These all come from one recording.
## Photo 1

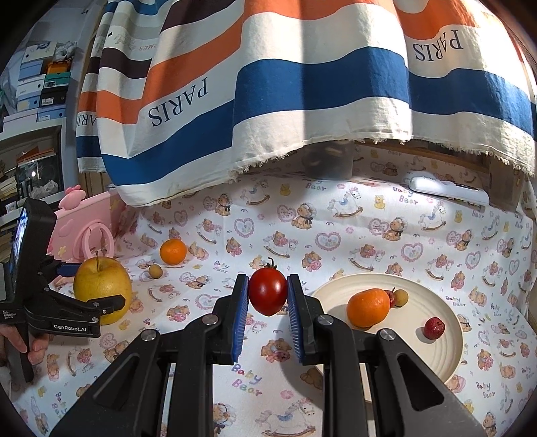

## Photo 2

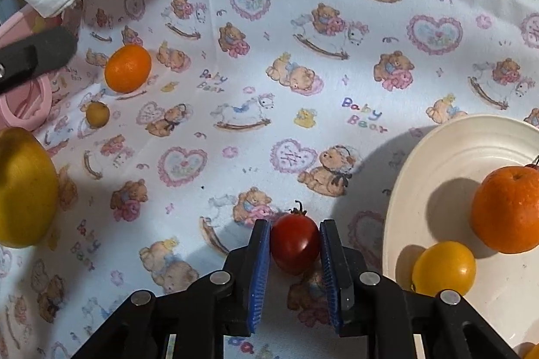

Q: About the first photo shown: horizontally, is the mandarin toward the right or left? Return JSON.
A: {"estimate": "right"}
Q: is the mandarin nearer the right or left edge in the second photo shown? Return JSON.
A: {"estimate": "right"}
